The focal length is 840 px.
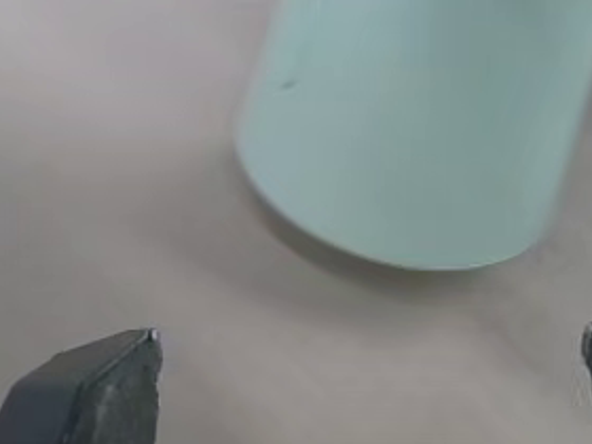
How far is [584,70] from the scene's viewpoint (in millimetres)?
196

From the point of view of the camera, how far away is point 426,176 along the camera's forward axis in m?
0.190

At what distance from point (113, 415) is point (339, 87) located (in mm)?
124

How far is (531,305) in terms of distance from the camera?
0.208 meters

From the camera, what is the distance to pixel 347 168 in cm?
19.3

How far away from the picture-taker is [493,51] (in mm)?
179

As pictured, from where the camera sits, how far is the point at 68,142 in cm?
22.2

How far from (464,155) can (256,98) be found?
56 mm

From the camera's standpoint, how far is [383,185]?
192 millimetres

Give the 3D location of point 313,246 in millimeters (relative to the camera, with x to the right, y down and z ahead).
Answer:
(5, 6, 211)

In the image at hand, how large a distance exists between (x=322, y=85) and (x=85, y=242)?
0.065m

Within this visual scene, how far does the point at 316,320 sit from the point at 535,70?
0.074 metres

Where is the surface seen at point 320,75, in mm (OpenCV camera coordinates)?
(6, -33, 191)

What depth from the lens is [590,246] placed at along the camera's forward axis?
232 mm

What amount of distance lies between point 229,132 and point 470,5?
3.41 inches

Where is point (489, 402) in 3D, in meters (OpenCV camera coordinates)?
(0.043, 0.040, 0.181)

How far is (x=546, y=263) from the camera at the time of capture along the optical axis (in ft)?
0.728
